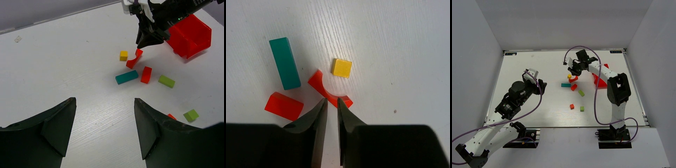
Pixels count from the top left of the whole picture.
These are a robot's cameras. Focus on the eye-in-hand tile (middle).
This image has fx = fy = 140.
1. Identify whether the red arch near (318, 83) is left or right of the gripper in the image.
Left
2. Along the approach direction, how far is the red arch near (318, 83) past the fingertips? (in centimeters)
6 cm
